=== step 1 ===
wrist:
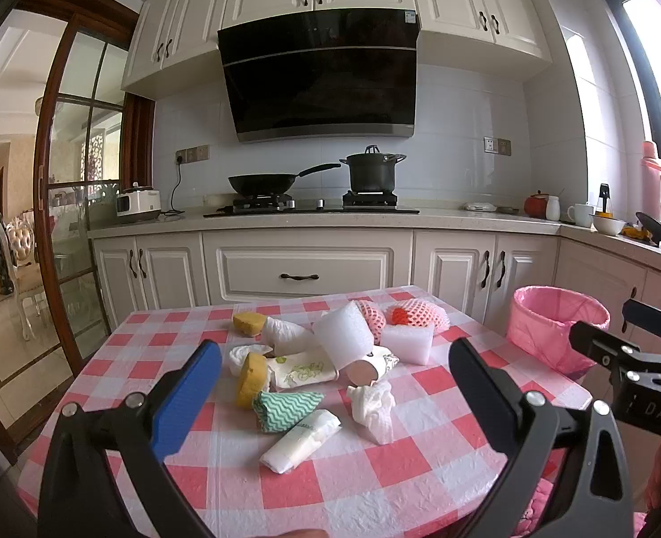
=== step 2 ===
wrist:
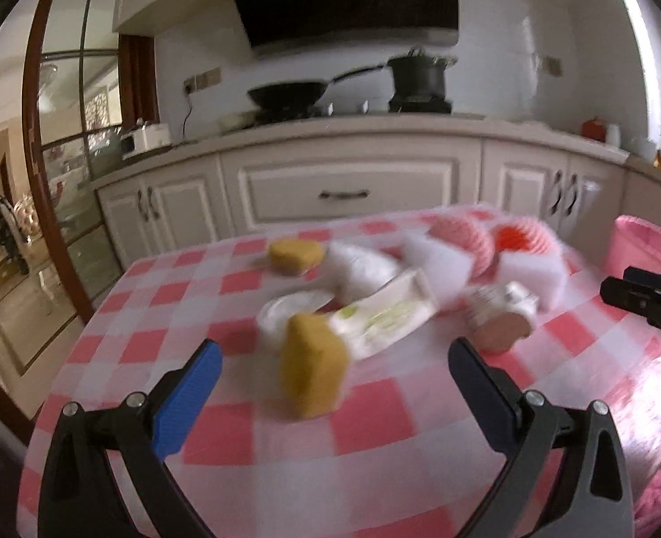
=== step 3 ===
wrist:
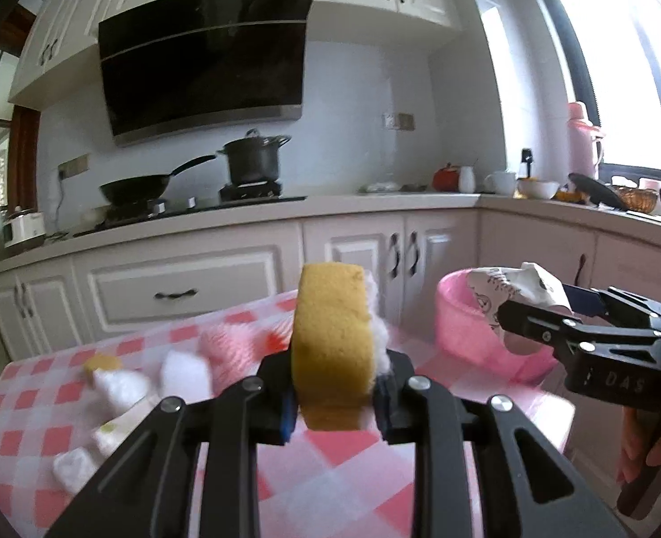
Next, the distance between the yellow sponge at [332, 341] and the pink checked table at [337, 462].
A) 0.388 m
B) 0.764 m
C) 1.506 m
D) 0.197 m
D) 0.197 m
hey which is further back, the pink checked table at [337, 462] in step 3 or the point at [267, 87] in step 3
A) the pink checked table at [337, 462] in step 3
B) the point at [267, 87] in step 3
B) the point at [267, 87] in step 3
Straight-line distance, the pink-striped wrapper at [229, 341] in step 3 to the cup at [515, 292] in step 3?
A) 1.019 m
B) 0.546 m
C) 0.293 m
C) 0.293 m
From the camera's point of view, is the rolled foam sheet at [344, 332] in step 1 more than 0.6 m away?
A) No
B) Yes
A) No
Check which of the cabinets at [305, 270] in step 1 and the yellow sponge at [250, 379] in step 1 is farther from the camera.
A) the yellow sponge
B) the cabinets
B) the cabinets
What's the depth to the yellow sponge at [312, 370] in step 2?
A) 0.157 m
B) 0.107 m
A) 0.157 m
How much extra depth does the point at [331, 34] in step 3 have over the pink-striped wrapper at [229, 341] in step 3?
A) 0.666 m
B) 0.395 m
A) 0.666 m
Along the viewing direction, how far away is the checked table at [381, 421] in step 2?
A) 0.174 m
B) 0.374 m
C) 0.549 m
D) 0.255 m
A) 0.174 m
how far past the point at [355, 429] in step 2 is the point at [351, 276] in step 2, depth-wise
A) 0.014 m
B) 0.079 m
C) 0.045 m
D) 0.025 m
B) 0.079 m
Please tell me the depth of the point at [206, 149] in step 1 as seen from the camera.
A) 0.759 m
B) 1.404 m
B) 1.404 m
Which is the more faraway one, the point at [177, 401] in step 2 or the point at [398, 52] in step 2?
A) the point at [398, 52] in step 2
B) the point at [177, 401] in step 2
A) the point at [398, 52] in step 2
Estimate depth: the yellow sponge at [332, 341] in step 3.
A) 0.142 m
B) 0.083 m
B) 0.083 m
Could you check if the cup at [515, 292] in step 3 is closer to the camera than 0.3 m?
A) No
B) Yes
B) Yes
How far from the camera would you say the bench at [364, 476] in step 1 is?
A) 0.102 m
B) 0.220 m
B) 0.220 m
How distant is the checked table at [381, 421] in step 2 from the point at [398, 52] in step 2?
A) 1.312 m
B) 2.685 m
A) 1.312 m
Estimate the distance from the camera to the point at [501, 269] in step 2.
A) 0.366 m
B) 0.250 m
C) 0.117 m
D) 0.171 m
B) 0.250 m
